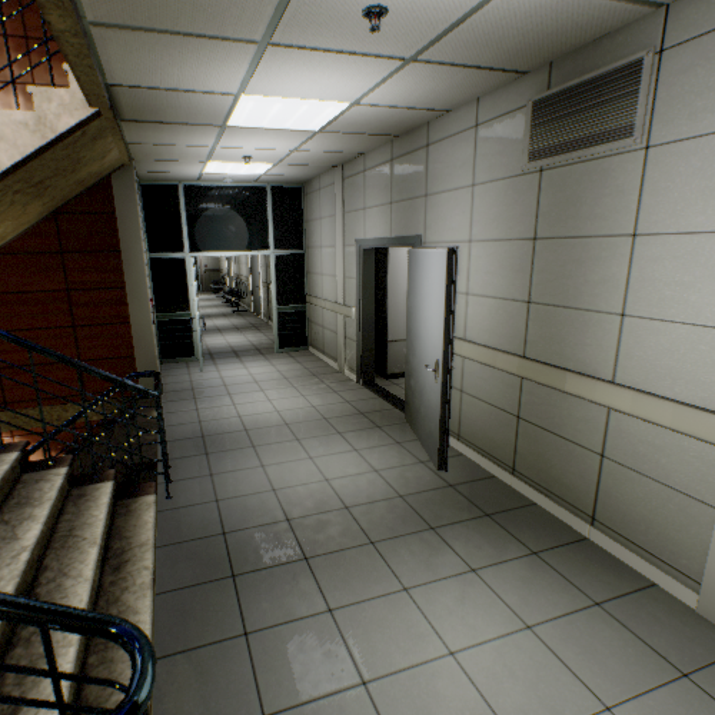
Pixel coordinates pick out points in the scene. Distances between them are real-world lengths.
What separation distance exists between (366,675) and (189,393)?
5.27 meters

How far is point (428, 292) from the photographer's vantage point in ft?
14.7

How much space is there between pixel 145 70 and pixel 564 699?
444 cm

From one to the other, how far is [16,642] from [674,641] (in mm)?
3315

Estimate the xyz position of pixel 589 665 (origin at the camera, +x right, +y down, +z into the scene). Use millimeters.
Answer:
(1167, 1566, 2375)

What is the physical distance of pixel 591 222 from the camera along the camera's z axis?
3.21 metres

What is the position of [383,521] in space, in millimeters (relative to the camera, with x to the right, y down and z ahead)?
(194, 1286, 3574)

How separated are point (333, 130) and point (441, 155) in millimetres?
1196

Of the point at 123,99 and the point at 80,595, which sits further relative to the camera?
the point at 123,99

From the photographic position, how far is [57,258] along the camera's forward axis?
5.90m

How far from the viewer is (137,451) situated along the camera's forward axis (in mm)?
4760

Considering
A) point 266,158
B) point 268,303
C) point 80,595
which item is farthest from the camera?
point 268,303

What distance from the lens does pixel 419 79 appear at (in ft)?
11.7

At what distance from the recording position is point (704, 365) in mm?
2645

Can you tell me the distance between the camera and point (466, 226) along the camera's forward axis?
174 inches

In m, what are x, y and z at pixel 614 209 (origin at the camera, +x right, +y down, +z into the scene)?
(1.60, -0.93, 3.05)

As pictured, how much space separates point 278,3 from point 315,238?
6201mm

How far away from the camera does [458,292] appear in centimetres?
464

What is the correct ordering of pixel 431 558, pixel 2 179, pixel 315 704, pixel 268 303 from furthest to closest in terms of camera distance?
1. pixel 268 303
2. pixel 2 179
3. pixel 431 558
4. pixel 315 704

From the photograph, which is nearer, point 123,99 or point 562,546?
point 562,546

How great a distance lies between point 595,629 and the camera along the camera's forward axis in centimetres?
260

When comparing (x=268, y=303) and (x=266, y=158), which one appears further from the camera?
(x=268, y=303)

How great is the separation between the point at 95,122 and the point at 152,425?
131 inches
